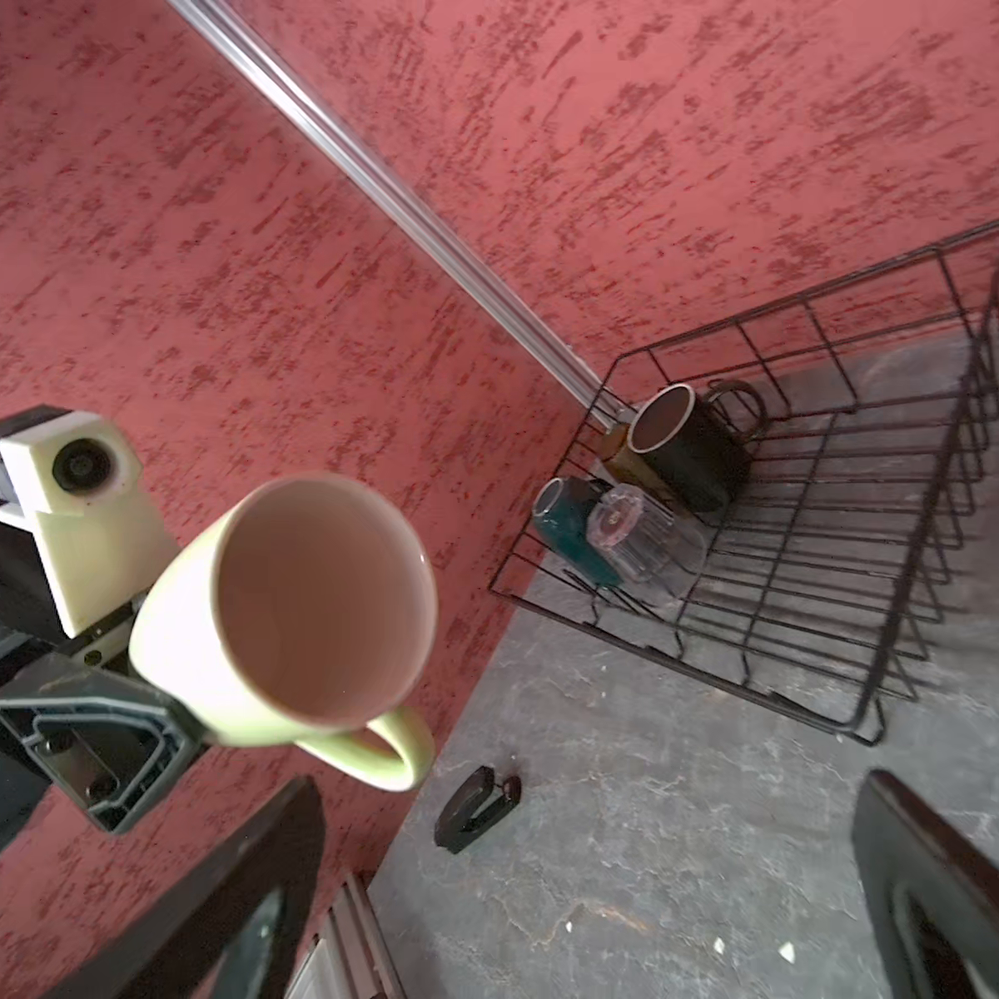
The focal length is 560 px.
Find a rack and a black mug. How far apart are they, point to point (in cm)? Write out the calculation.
Rack: at (876, 359), depth ≈ 55.6 cm
Black mug: at (687, 439), depth ≈ 51.7 cm
Difference in the image plane ≈ 21.0 cm
Depth difference = 55.6 - 51.7 = 3.9 cm
Total distance = sqrt(difference in the image plane^2 + depth difference^2) = sqrt(21.0^2 + 3.9^2) = 21.4 cm
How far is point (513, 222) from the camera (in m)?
0.717
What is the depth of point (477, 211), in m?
0.736
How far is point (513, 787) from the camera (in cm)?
58.9
